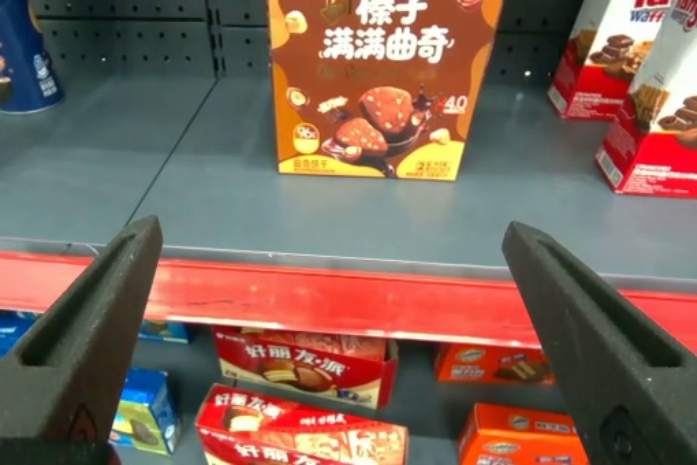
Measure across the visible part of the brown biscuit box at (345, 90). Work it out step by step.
Physical size ≈ 13.2 cm
Edge pixels: (274, 90), (477, 90)
Apparent size = 477 − 274 = 203 px
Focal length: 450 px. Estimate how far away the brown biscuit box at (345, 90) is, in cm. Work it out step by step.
Distance = focal length × physical size / apparent size = 450 × 13.2 / 203 = 29.3 cm
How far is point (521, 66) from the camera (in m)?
0.466
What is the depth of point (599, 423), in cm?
8.5
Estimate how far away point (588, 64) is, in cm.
38.5
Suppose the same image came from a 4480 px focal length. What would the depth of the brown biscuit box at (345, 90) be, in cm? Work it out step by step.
Distance = focal length × physical size / apparent size = 4480 × 13.2 / 203 = 291.3 cm
